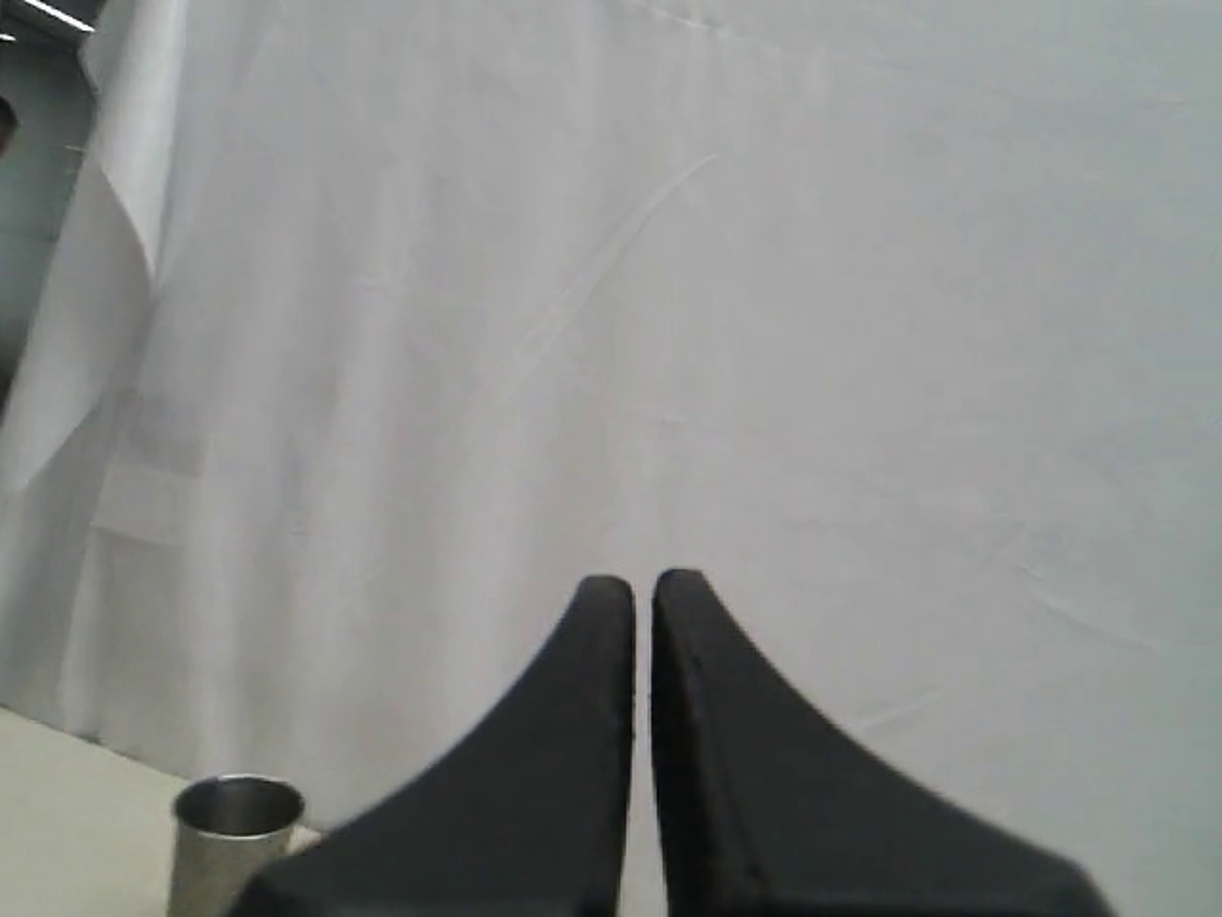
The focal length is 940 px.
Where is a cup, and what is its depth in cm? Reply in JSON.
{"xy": [235, 820], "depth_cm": 71.9}
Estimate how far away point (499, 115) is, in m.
0.867
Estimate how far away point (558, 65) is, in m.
0.855
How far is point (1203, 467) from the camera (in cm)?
72.7
